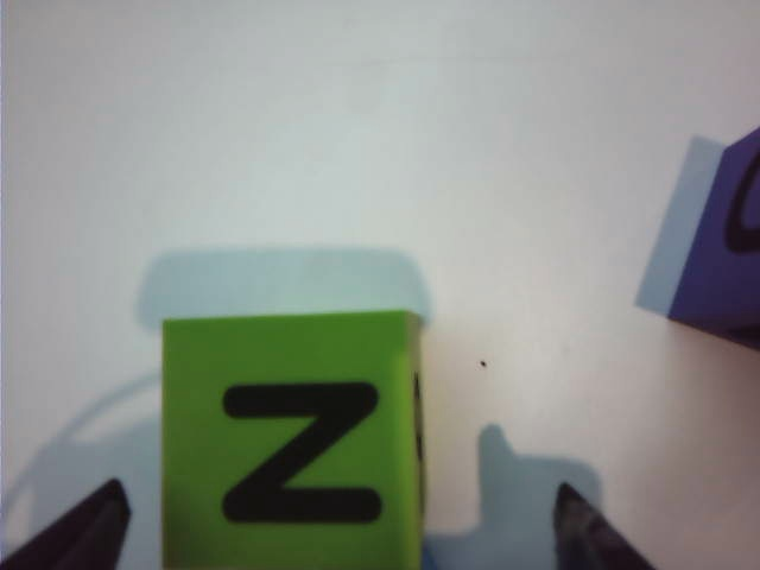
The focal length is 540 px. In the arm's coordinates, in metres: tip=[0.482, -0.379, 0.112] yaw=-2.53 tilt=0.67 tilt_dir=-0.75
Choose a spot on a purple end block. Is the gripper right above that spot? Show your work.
Purple end block: pixel (716, 299)
Going straight down, the gripper lands at: (348, 491)
Offset right in the image ≈ 0.079 m
Offset up in the image ≈ 0.041 m
Image right, in the arm's axes = (cos(yaw), sin(yaw)) = (cos(-2.53), sin(-2.53)) = (-0.819, -0.574)
Image up, in the arm's axes = (-sin(yaw), cos(yaw)) = (0.574, -0.819)
Move = offset right · image right + offset up · image up = 0.079 · (-0.819, -0.574) + 0.041 · (0.574, -0.819) = (-0.041, -0.079) m
New position = tip + move = (0.482, -0.379) + (-0.041, -0.079) = (0.441, -0.458) m
Length of the move = √((-0.041)² + (-0.079)²) = 0.089 m
Lined up (within 0.02 m)? 0.089 ≥ 0.02, so no
